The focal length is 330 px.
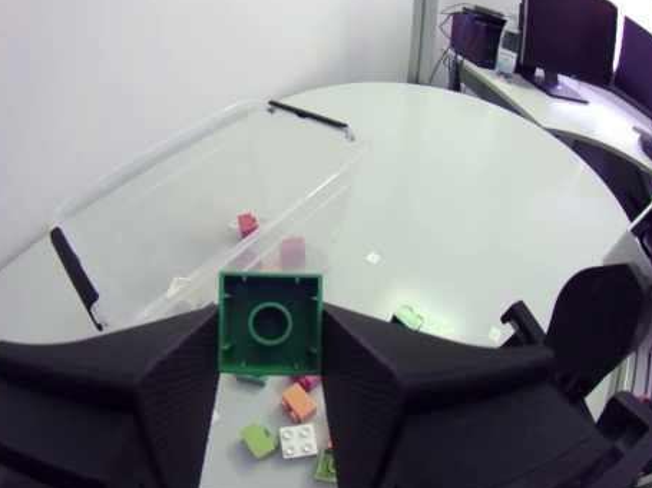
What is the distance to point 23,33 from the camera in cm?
24.3

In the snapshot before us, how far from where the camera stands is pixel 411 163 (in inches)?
23.17

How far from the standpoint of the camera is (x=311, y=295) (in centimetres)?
10.3

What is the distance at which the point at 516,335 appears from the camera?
0.798ft

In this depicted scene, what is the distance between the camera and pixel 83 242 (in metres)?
0.26

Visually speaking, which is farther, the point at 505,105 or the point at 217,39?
the point at 505,105

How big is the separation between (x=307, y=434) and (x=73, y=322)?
1.103ft

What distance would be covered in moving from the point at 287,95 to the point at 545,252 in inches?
28.35

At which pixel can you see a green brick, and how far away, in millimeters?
[270,321], 99 millimeters

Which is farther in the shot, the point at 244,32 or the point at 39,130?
the point at 244,32

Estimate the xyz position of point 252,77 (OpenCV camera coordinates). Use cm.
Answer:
(-16.2, -39.4, 68.4)

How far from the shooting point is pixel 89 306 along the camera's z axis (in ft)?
0.54

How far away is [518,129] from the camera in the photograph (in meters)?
0.74

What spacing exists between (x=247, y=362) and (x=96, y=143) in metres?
0.57

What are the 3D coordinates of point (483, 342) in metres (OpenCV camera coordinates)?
(0.196, 0.120, 0.353)

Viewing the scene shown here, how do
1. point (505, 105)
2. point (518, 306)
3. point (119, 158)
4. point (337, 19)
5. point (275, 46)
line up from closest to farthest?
point (518, 306) < point (119, 158) < point (275, 46) < point (337, 19) < point (505, 105)

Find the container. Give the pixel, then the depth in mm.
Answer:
[168,206], 336 mm

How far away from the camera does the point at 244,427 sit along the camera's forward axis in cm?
28.2

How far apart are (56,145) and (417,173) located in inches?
25.54
